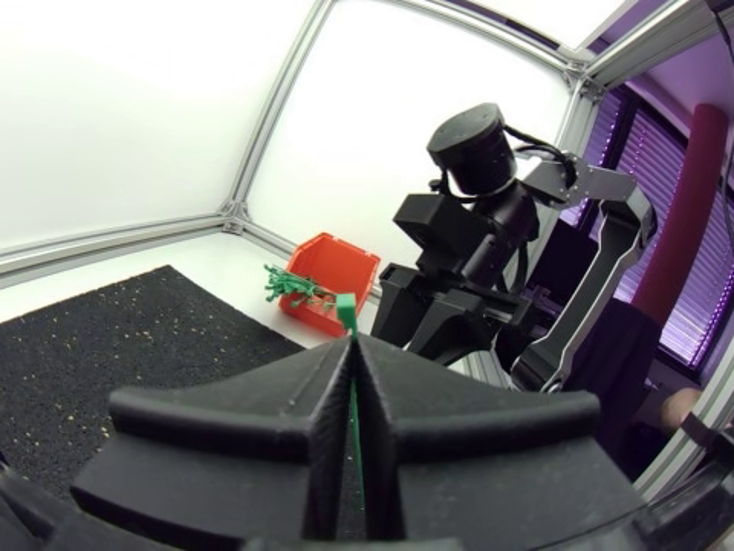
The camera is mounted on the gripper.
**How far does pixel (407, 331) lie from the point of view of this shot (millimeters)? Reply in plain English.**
Pixel (407, 331) has a depth from the camera of 270 millimetres.

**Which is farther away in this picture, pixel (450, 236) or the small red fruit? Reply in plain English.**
I don't see a small red fruit.

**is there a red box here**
Yes.

